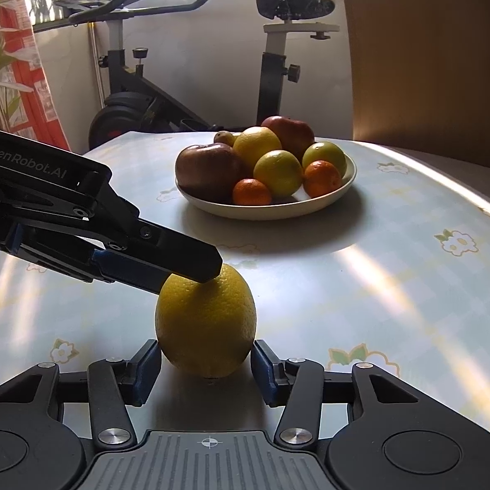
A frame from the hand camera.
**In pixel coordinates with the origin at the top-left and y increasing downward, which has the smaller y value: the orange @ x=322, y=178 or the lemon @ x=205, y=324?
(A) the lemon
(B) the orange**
B

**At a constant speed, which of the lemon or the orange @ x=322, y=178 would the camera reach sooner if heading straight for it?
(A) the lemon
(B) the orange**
A

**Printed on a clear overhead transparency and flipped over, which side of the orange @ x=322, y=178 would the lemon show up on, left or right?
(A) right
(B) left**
A

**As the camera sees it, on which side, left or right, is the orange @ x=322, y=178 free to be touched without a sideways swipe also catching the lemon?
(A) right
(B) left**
A

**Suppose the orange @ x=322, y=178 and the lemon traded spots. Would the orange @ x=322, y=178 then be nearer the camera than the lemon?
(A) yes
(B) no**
A

